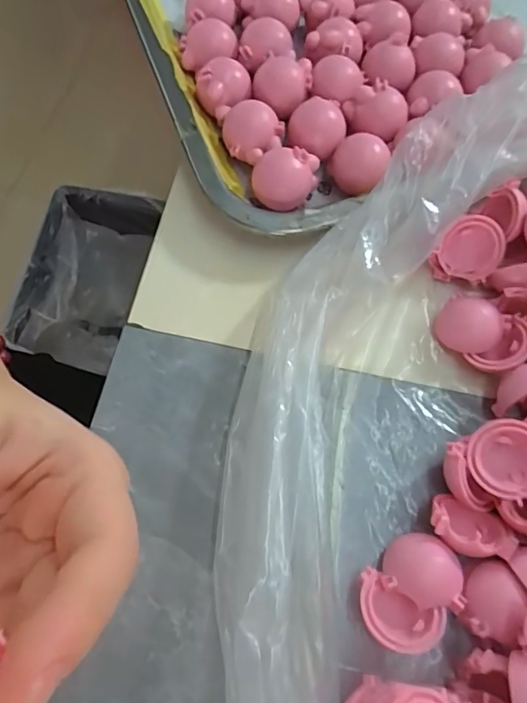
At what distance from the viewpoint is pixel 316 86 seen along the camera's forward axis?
0.864 feet

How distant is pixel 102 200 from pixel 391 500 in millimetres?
966

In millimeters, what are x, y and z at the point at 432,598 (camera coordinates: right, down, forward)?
(61, 90, 184)

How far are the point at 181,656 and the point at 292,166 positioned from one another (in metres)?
0.216

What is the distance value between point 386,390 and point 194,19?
9.01 inches

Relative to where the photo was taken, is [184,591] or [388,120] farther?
[388,120]

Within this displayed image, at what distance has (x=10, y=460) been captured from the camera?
14.5 cm

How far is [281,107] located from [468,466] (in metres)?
0.203

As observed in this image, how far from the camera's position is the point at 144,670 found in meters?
0.184

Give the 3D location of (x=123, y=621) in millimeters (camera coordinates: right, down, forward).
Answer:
(-52, 101, 189)

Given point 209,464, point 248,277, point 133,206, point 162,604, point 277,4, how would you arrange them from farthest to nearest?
point 133,206
point 277,4
point 248,277
point 209,464
point 162,604

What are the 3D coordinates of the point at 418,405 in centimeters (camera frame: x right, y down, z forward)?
(7.0, 2.4, 22.8)

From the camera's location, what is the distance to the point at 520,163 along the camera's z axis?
229mm

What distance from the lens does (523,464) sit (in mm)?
200

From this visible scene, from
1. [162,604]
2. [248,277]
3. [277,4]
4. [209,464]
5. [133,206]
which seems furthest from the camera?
[133,206]

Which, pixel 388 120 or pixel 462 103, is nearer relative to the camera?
pixel 462 103

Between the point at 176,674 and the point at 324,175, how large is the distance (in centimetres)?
24.0

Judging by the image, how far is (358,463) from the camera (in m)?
0.217

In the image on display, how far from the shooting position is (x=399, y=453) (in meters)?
0.221

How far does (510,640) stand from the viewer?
0.578ft

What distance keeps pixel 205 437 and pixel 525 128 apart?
0.644ft

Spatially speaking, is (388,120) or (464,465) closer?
(464,465)

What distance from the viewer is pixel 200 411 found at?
0.220 metres
